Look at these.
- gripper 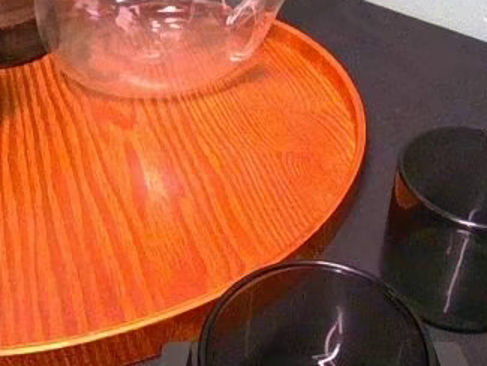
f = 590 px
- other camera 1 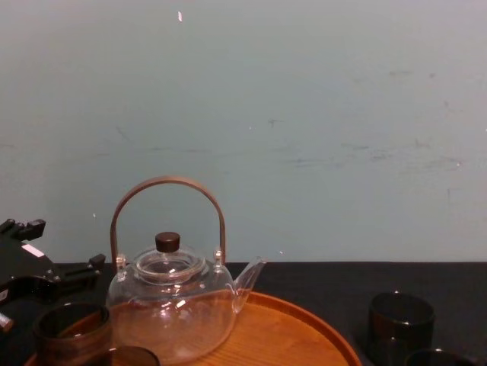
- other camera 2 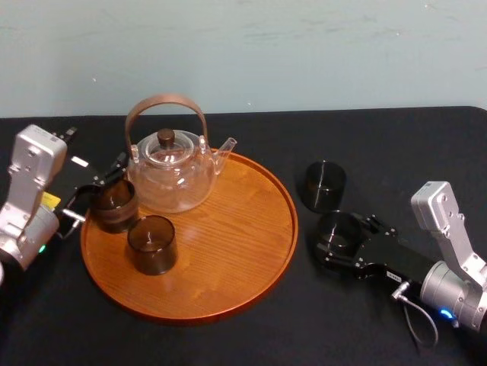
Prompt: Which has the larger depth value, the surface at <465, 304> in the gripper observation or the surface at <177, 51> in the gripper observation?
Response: the surface at <177, 51> in the gripper observation

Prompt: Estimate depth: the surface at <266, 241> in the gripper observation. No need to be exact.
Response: 27 centimetres

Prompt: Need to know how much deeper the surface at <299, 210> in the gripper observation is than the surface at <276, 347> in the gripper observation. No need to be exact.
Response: 9 centimetres

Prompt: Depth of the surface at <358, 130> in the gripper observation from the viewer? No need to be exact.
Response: 32 centimetres

